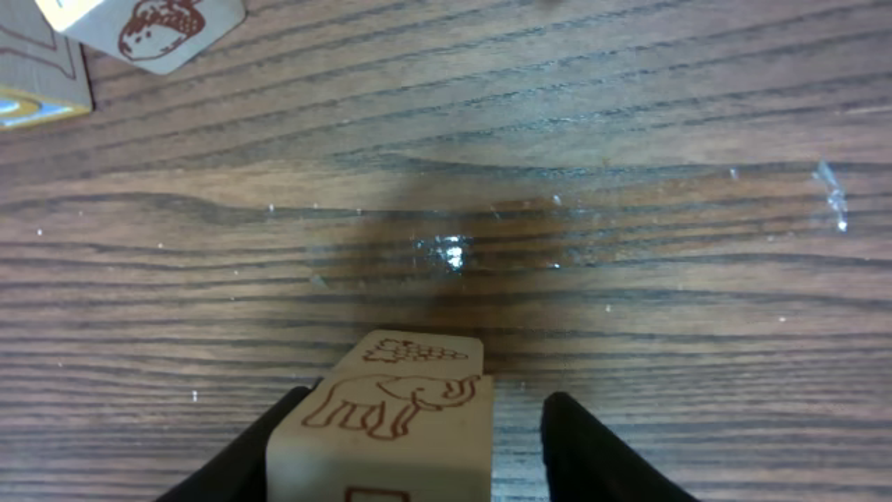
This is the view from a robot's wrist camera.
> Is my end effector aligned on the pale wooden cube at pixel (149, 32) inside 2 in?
nope
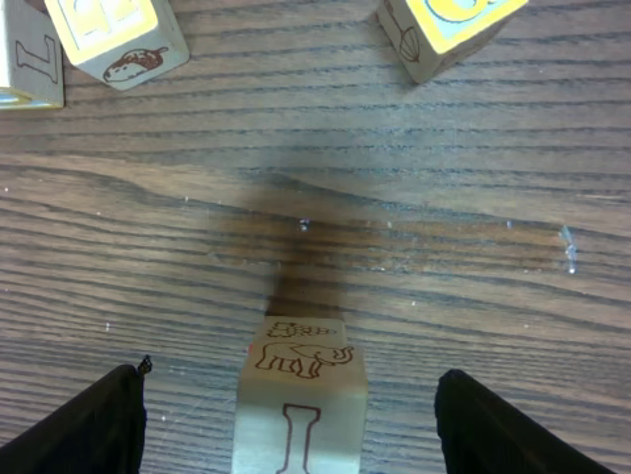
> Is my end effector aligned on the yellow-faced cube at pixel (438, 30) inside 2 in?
nope
